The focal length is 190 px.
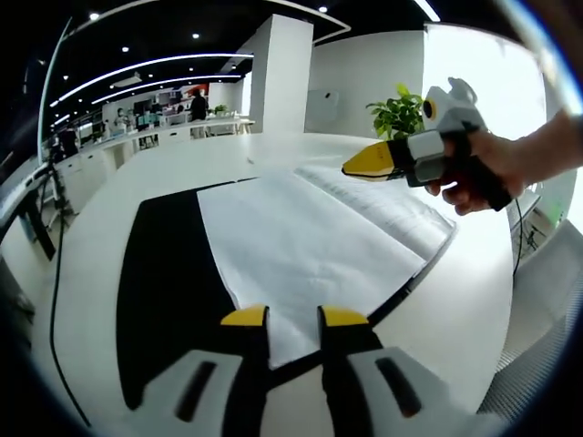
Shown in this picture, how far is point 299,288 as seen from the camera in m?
0.15

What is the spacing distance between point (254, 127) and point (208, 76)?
457.3 centimetres

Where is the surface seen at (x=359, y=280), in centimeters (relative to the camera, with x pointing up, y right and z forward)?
(-5.5, 5.7, 15.6)

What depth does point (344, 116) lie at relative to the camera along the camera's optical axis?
2.90 m

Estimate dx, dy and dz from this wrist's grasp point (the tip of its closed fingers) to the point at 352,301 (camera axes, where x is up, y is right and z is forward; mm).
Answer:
(-8, 43, 23)

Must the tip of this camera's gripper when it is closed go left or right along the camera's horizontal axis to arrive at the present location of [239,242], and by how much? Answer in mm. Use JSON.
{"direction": "left", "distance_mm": 61}

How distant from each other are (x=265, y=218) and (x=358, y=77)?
3.39m

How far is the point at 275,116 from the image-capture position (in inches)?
101.18

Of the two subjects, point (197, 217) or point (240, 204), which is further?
point (240, 204)

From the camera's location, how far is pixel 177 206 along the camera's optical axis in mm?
254

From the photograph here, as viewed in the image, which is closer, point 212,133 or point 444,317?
point 444,317

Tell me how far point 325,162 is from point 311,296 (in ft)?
1.41

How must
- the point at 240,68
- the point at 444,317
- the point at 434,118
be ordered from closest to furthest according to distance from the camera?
1. the point at 444,317
2. the point at 434,118
3. the point at 240,68

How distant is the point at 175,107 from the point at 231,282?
17.140 feet

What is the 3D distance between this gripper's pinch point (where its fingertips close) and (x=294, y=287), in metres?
0.04

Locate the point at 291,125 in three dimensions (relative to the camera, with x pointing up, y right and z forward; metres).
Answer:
(1.482, -0.038, 2.793)

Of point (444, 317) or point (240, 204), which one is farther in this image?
point (240, 204)

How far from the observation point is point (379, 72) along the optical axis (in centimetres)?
209.0

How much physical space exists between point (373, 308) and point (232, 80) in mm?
7446

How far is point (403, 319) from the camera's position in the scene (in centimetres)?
12.5

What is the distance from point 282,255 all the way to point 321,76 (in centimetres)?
408.6

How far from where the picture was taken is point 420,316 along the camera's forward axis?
0.12 metres

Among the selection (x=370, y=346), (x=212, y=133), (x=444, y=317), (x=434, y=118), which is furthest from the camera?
(x=212, y=133)

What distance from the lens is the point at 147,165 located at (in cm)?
45.6

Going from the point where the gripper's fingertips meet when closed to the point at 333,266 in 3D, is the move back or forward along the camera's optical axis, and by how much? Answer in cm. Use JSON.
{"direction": "forward", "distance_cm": 5.5}

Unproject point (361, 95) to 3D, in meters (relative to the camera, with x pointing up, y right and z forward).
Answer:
(1.997, 1.079, 2.502)

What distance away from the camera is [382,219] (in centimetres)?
23.8
